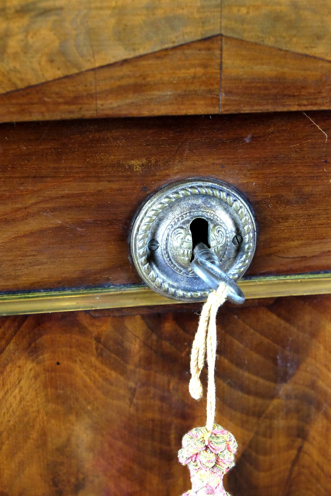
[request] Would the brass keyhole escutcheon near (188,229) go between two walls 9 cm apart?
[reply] yes
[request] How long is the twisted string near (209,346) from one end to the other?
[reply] 5.0 cm
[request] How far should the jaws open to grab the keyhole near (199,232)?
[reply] 0.6 cm
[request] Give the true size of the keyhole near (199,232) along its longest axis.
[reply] 1.6 cm
